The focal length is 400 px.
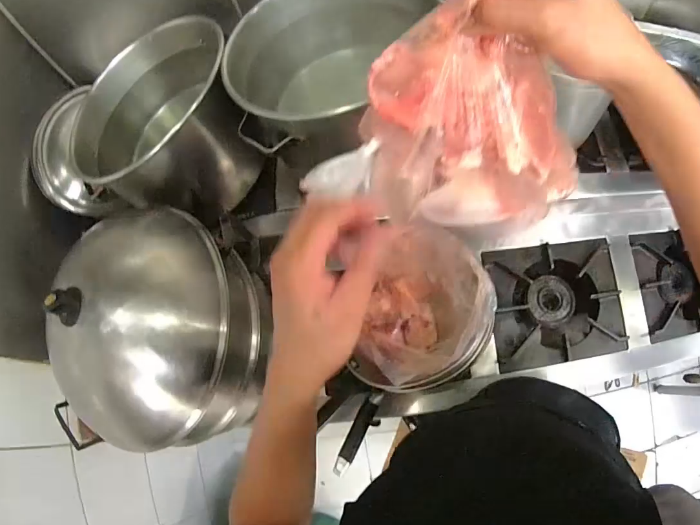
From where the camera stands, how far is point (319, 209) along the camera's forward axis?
289 mm

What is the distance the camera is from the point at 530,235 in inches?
31.30

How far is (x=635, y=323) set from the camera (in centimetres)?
69.0

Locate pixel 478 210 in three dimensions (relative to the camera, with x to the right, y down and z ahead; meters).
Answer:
(0.101, -0.042, 0.301)

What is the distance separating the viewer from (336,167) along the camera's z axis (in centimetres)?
32.3

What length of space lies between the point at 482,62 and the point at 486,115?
3.9 cm

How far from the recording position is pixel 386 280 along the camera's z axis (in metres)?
0.648

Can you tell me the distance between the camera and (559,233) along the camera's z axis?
2.603 ft

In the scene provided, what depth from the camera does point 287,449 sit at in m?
0.306

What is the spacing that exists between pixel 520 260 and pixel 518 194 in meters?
0.566

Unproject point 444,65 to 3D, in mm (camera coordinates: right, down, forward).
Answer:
(56, -131, 234)

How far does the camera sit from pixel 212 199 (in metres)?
0.771

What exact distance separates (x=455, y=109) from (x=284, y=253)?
158mm

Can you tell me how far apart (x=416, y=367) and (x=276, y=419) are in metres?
0.363

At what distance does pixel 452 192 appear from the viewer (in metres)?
0.308

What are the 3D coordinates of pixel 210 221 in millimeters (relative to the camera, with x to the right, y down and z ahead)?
(-294, -87, 790)
